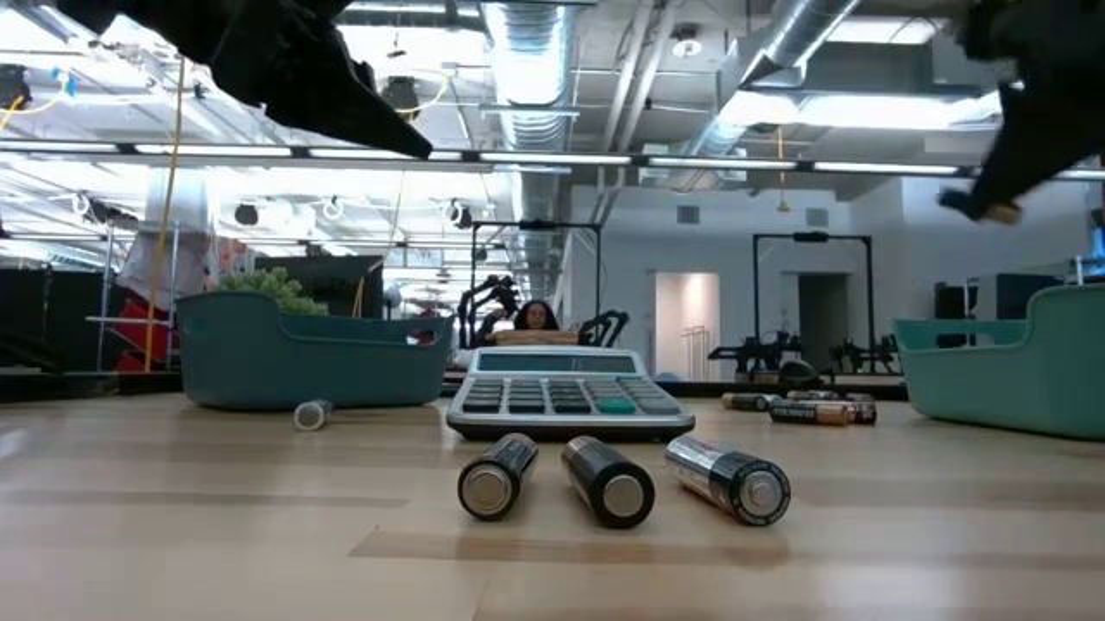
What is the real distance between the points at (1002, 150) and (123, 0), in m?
0.538
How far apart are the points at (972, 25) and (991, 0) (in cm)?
2.3
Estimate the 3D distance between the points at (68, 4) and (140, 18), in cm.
3.4
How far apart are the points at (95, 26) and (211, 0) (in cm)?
8.5
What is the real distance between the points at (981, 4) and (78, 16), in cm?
53.8
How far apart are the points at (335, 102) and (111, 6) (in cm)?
15.2
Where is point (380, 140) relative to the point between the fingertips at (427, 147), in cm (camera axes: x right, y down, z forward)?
-2.2, 0.4, -3.0
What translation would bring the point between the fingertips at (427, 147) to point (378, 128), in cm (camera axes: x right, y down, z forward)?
-2.2, -0.2, -3.3
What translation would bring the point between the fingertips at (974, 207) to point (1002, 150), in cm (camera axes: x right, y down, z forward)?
0.0, -3.2, -2.4
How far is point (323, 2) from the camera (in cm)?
35.1
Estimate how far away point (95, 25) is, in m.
0.340
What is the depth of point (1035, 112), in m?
0.344
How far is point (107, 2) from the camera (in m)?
0.335
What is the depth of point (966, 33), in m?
0.366
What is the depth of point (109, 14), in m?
0.345
